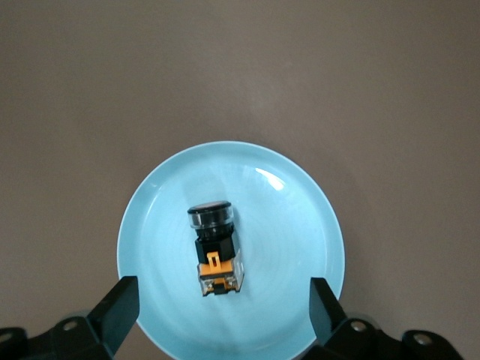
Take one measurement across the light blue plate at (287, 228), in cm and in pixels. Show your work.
True size ≈ 18.4 cm
Edges: (118, 250), (343, 250)
Size in pixels = 343 − 118 = 225 px
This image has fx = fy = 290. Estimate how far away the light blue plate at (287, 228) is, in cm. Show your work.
Depth = focal length × true size / size in pixels = 290 × 18.4 / 225 = 23.7 cm
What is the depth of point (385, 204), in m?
0.236
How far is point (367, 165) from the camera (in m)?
0.239
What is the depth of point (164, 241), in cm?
25.6
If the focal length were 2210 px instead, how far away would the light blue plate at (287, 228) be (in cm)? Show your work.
Depth = focal length × true size / size in pixels = 2210 × 18.4 / 225 = 180.7 cm
